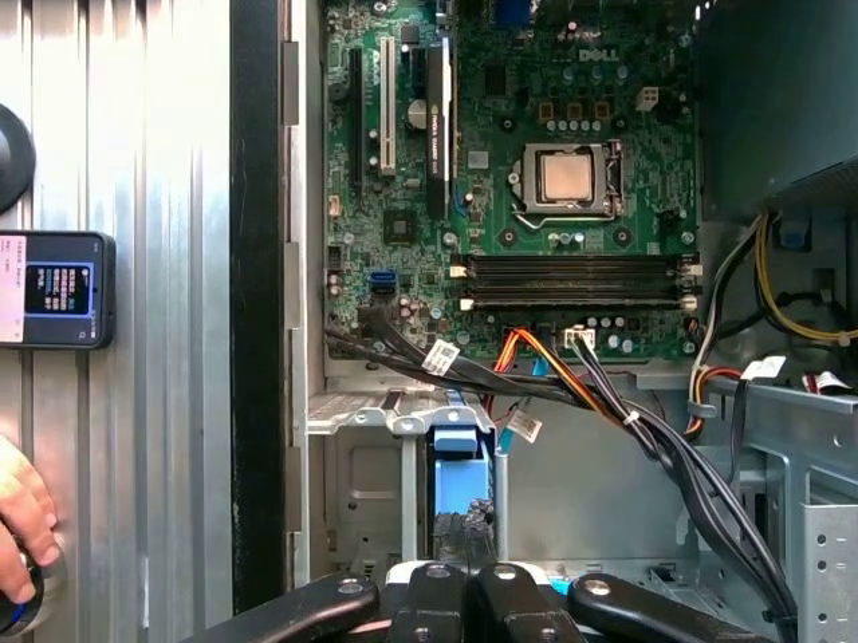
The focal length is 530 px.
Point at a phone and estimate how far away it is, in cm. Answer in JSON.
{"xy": [54, 290], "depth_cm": 35.2}
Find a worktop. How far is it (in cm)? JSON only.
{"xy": [162, 268], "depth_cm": 36.3}
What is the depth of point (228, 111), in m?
0.191
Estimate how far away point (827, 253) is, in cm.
35.8
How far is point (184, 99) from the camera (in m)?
0.364
